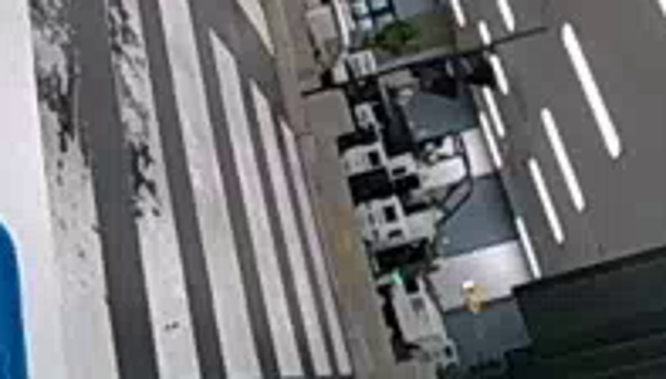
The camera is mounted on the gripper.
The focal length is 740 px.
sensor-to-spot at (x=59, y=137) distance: 2.27 meters
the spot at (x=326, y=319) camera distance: 6.06 meters
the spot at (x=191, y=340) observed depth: 2.98 meters
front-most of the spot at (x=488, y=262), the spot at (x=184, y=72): The spot at (x=184, y=72)
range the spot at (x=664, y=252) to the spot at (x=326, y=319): 4.58 meters
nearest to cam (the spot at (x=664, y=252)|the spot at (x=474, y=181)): The spot at (x=664, y=252)
